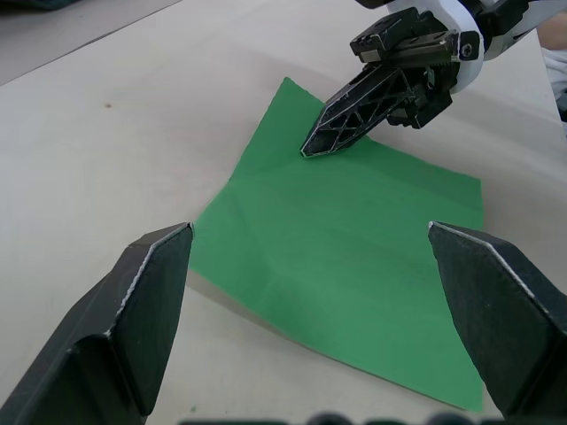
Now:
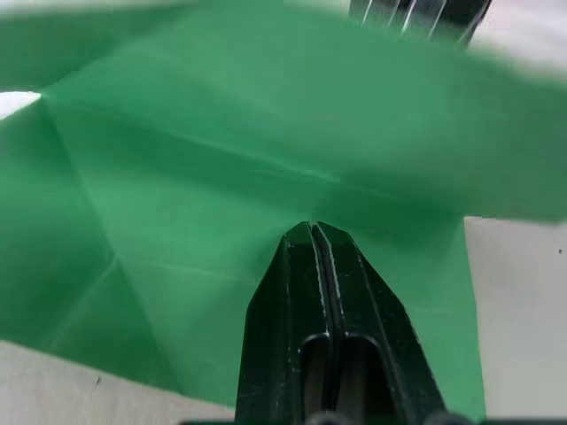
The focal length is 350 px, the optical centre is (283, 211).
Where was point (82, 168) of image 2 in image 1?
[233, 242]
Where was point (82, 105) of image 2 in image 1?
[235, 204]
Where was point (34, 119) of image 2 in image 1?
[209, 210]
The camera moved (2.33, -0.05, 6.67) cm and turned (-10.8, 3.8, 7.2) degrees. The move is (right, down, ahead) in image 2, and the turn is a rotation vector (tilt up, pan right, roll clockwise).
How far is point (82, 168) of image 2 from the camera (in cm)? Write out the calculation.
Same point in image 1: (233, 242)
Lens distortion: small
With the camera's turn undone = (233, 242) rotated by (10.8, -3.8, -7.2) degrees = (209, 184)
Shift in x = 209 − 82 = 127 px
Pixels from centre = 209 − 283 = -74 px
Depth = (focal length × move right − pixels from centre × move ahead) ÷ shift = (350 × 2.33 − (-74) × 6.67) ÷ 127 = (815.5 − (-493.58)) ÷ 127 = 1309.08 ÷ 127 = 10.3 cm
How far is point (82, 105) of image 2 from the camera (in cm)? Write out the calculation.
Same point in image 1: (235, 204)
Lens distortion: small
With the camera's turn undone = (235, 204) rotated by (10.8, -3.8, -7.2) degrees = (205, 144)
Shift in x = 205 − 82 = 123 px
Pixels from centre = 205 − 283 = -78 px
Depth = (focal length × move right − pixels from centre × move ahead) ÷ shift = (350 × 2.33 − (-78) × 6.67) ÷ 123 = (815.5 − (-520.26)) ÷ 123 = 1335.76 ÷ 123 = 10.9 cm
